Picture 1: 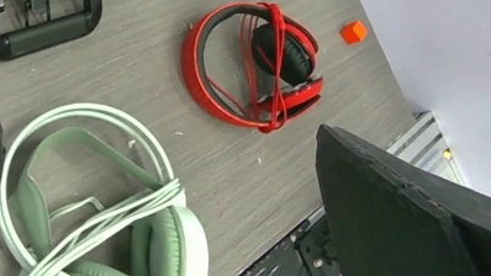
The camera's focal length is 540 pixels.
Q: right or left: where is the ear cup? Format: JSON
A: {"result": "left"}
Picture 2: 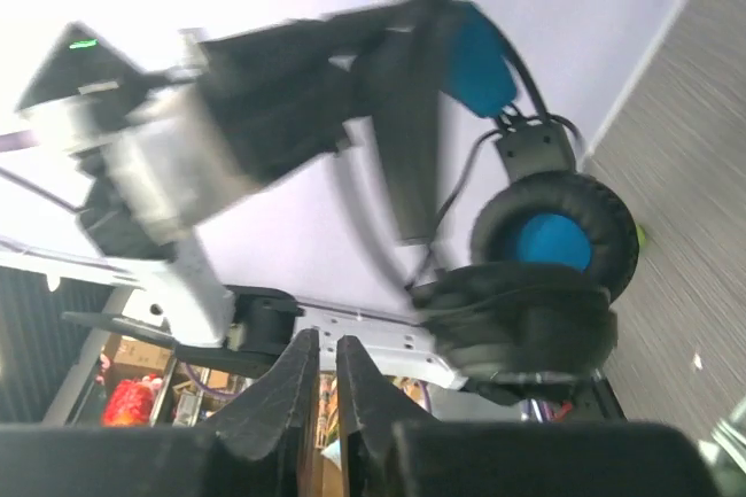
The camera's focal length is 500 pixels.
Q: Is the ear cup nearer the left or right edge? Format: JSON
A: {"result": "right"}
